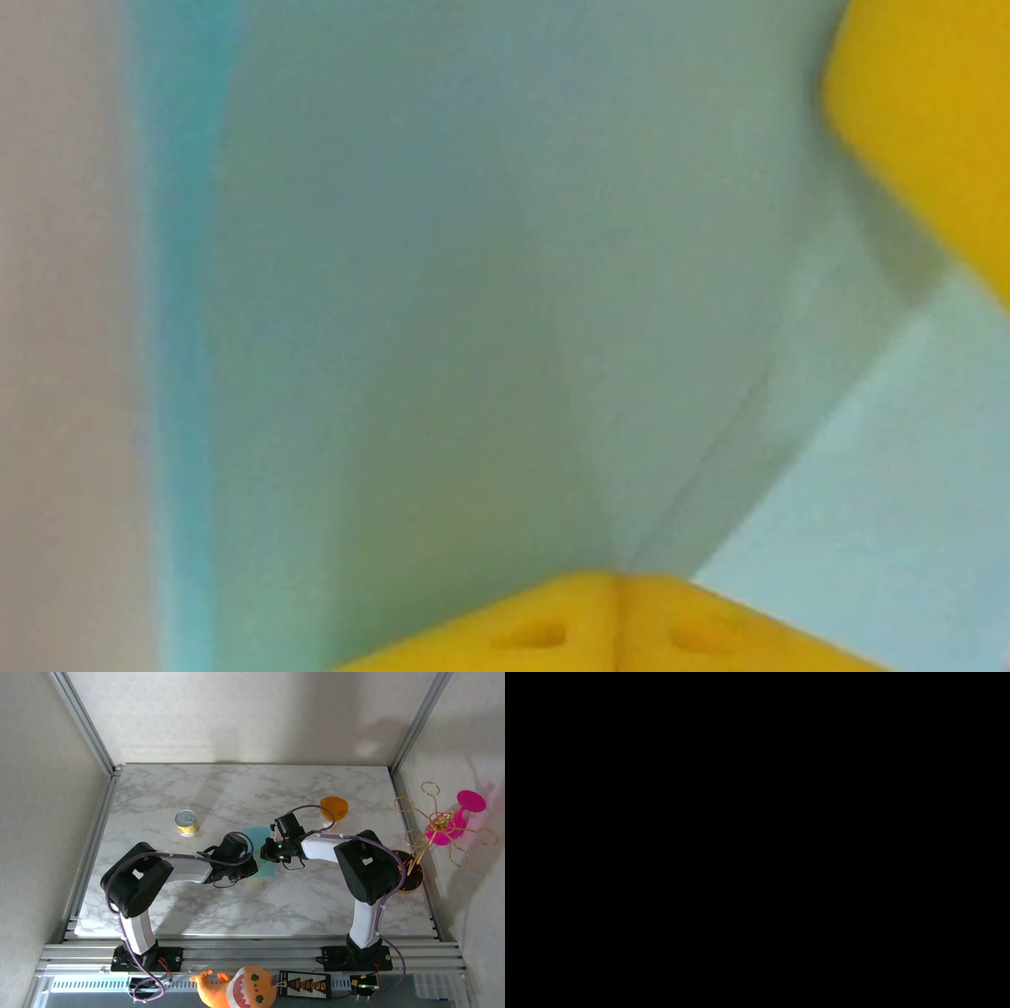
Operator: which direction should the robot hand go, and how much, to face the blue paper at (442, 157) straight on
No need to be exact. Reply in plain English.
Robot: For the TCP to aim directly at the blue paper at (442, 157), the required in-plane correction is 1 cm left and 4 cm up.
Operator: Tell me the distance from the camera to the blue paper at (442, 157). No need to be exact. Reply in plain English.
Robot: The depth of the blue paper at (442, 157) is 8 cm.
